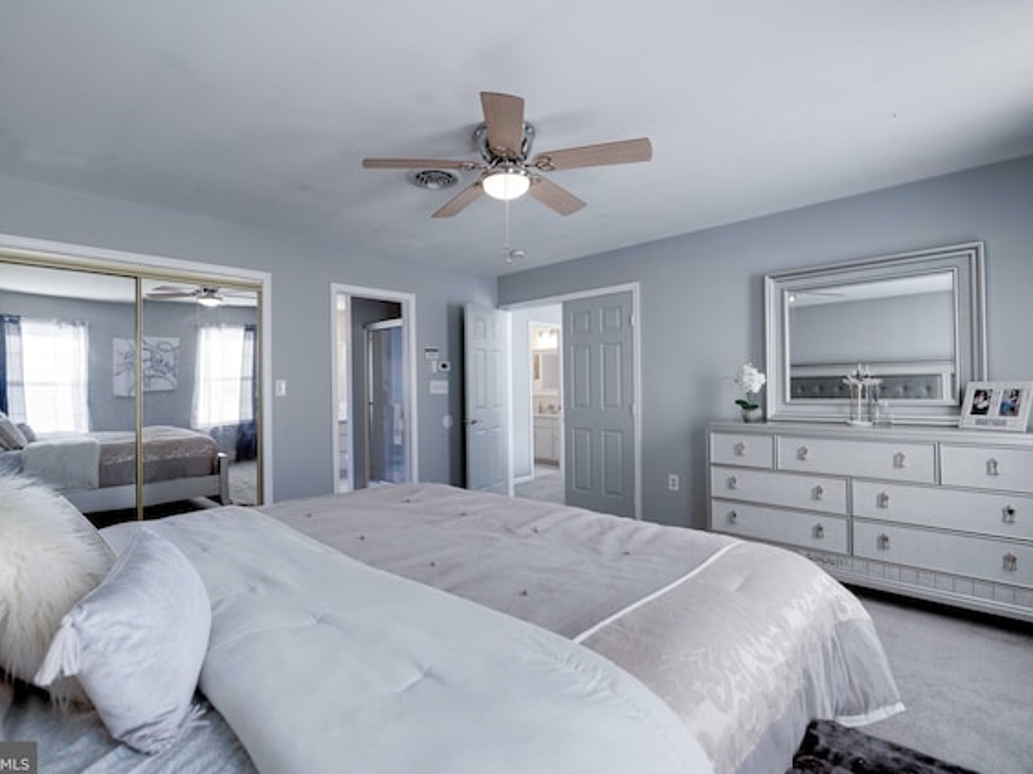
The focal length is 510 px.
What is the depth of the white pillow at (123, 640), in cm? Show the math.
Endpoints: (155, 531), (45, 687)
Actual span ≈ 30.1 cm
Span in the image = √((155 - 45)² + (687 - 531)²) = 191 px
Distance from the camera = focal length × actual span / span in the image = 510 × 30.1 / 191 = 80.4 cm
